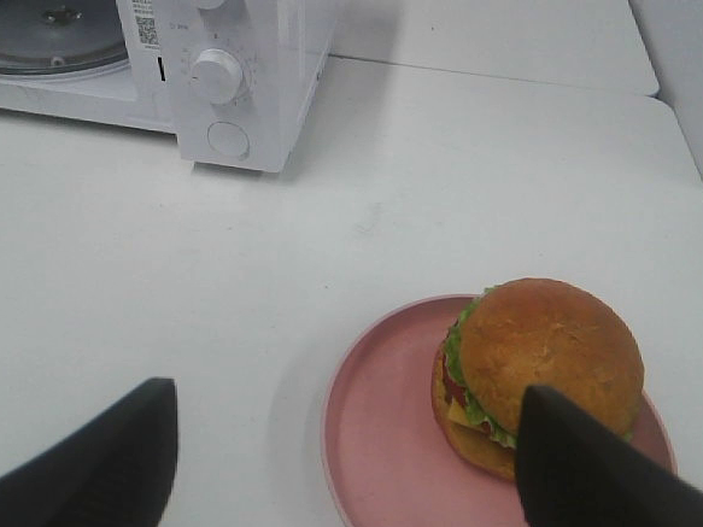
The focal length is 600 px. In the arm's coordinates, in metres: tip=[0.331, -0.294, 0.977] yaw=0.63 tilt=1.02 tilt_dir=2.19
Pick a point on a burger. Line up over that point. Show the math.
Burger: at (535, 374)
Going straight down, the gripper lands: below the image
Error right in the image ≈ 0.095 m
Error up in the image ≈ 0.086 m
Image right, in the arm's axes = (cos(yaw), sin(yaw)) = (cos(0.63), sin(0.63)) = (0.808, 0.589)
Image up, in the arm's axes = (-sin(yaw), cos(yaw)) = (-0.589, 0.808)
Move = error right * image right + error up * image up = 0.095 * (0.808, 0.589) + 0.086 * (-0.589, 0.808) = (0.026, 0.125) m
Goal = tip + move = (0.331, -0.294) + (0.026, 0.125) = (0.357, -0.169) m
Distance to move = sqrt(0.026^2 + 0.125^2) = 0.128 m
Already lined up (within 0.02 m)? 0.128 >= 0.02, so no
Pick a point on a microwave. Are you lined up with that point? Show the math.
Microwave: at (227, 72)
Going straight down, the gripper lands: below the image
Error right in the image ≈ -0.082 m
Error up in the image ≈ 0.339 m
Image right, in the arm's axes = (cos(yaw), sin(yaw)) = (cos(0.63), sin(0.63)) = (0.808, 0.589)
Image up, in the arm's axes = (-sin(yaw), cos(yaw)) = (-0.589, 0.808)
Move = error right * image right + error up * image up = -0.082 * (0.808, 0.589) + 0.339 * (-0.589, 0.808) = (-0.266, 0.226) m
Goal = tip + move = (0.331, -0.294) + (-0.266, 0.226) = (0.065, -0.068) m
Distance to move = sqrt((-0.266)^2 + 0.226^2) = 0.349 m
Lined up (within 0.02 m)? 0.349 >= 0.02, so no
